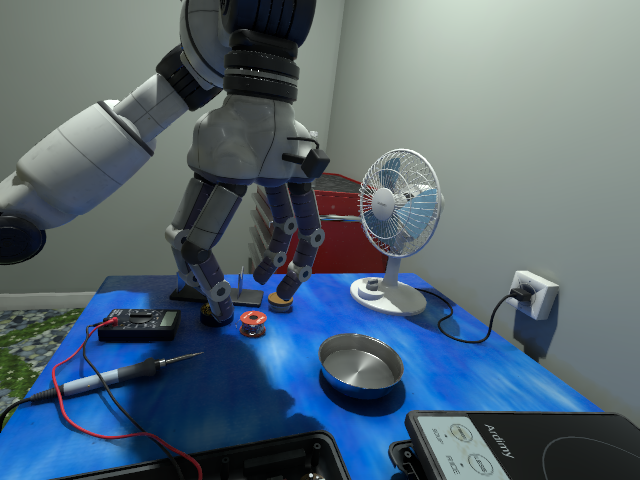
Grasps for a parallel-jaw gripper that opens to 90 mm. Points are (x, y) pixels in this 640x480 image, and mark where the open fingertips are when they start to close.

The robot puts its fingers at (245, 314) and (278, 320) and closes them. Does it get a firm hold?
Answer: No

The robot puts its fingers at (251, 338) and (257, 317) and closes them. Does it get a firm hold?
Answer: Yes

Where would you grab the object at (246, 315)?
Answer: [[234, 326], [270, 327]]

